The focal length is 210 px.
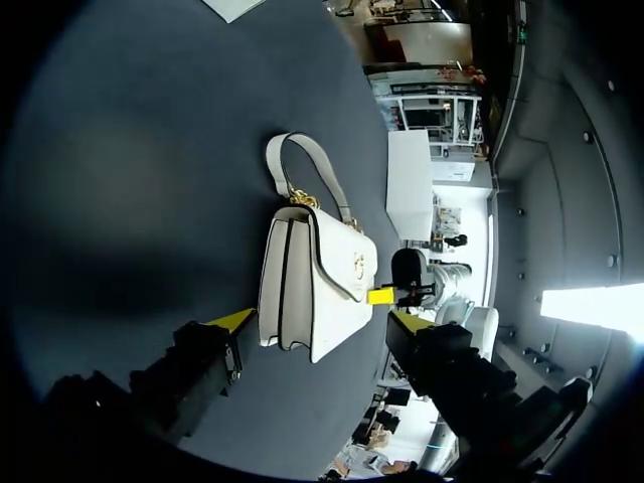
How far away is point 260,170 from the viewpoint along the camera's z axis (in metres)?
0.18

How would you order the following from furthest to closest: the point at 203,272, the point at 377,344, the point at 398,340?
1. the point at 377,344
2. the point at 203,272
3. the point at 398,340

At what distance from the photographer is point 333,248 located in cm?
19.6

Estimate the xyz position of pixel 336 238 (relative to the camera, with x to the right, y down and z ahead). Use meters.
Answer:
(0.014, -0.001, 0.203)

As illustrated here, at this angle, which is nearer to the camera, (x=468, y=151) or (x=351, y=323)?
(x=351, y=323)

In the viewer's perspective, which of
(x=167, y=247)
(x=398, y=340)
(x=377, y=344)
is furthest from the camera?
(x=377, y=344)

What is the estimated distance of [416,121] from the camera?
10.373ft

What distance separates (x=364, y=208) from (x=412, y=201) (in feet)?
0.78

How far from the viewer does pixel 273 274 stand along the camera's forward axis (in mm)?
181

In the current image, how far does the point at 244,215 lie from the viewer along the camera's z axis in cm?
17.2

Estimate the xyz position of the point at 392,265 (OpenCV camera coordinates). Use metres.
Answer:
(0.149, 0.052, 0.426)

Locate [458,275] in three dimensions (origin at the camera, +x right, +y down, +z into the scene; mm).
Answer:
(344, 88, 452)

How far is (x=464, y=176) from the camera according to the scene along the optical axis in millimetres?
4245

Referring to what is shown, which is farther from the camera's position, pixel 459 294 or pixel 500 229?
pixel 500 229

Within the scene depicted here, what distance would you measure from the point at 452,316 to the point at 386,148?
0.56m

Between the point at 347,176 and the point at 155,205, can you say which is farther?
the point at 347,176

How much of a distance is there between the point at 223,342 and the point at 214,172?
12.3 cm

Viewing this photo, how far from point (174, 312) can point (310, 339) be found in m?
0.11

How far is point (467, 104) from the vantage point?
7.553ft

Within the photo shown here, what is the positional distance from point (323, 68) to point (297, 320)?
0.36m

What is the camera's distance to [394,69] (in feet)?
8.67

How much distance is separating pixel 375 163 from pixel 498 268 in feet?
17.23

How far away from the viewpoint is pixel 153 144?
93 millimetres
